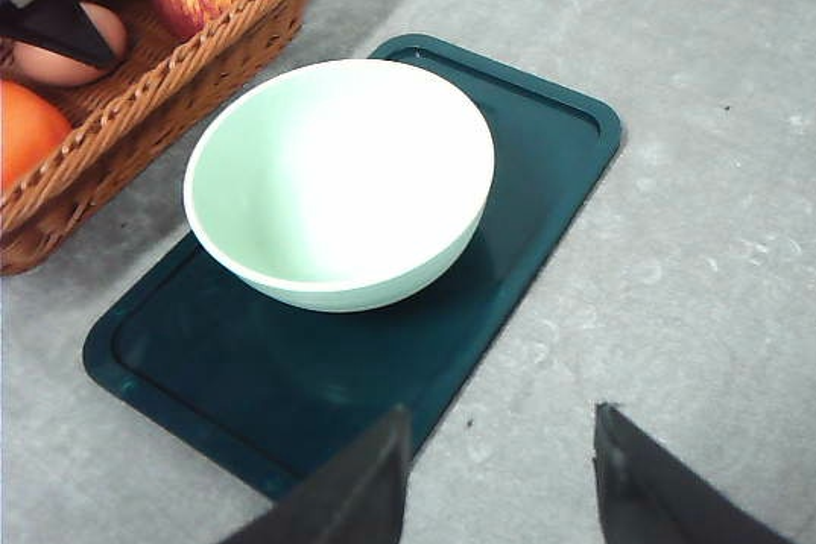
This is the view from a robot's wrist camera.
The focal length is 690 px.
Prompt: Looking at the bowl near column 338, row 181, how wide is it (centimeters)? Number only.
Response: 12.7

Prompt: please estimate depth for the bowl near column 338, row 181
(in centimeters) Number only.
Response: 35.0

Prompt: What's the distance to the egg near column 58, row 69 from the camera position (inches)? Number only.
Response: 15.0

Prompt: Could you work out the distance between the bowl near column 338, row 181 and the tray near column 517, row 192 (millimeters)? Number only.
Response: 93

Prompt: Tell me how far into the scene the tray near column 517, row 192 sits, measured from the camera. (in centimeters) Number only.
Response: 36.7

